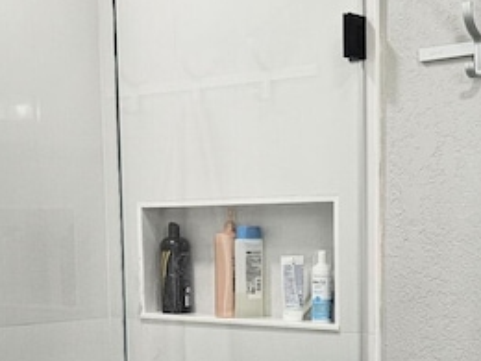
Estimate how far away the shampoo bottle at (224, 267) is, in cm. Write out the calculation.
Edges: (225, 220), (224, 318)
Real span ≈ 17.9 cm
Span in the image = √((225 - 224)² + (318 - 220)²) = 98 px
Focal length ≈ 1020 px
Distance = focal length · real span / span in the image = 1020 · 17.9 / 98 = 186.3 cm
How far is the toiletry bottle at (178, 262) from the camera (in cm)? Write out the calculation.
Edges: (174, 221), (177, 315)
Real span ≈ 16.0 cm
Span in the image = √((177 - 174)² + (315 - 221)²) = 94 px
Distance = focal length · real span / span in the image = 1020 · 16.0 / 94 = 173.6 cm
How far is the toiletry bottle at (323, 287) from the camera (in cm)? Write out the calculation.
Edges: (321, 249), (321, 324)
Real span ≈ 14.8 cm
Span in the image = 324 - 249 = 75 px
Distance = focal length · real span / span in the image = 1020 · 14.8 / 75 = 201.3 cm
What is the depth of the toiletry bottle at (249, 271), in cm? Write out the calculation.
Edges: (248, 225), (249, 318)
Real span ≈ 17.3 cm
Span in the image = √((249 - 248)² + (318 - 225)²) = 93 px
Distance = focal length · real span / span in the image = 1020 · 17.3 / 93 = 189.7 cm
